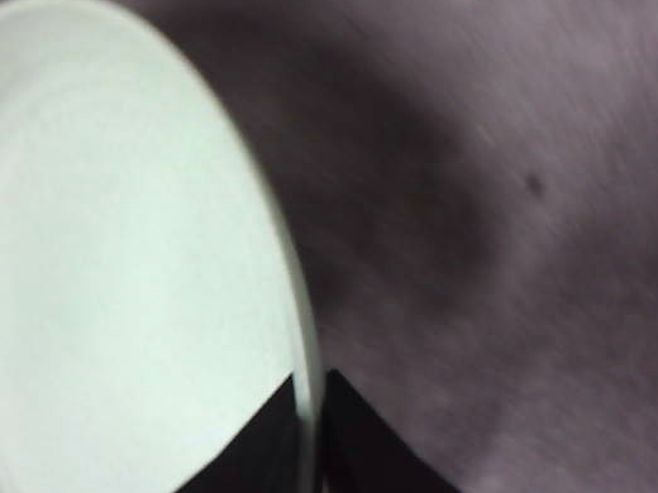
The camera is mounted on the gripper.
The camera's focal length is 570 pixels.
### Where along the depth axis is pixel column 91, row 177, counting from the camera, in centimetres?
17.9 cm

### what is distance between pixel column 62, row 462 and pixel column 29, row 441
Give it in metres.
0.017 m

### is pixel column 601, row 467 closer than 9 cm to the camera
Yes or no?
no

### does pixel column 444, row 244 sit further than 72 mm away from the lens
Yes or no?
yes

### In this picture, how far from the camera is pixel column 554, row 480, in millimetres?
147 mm

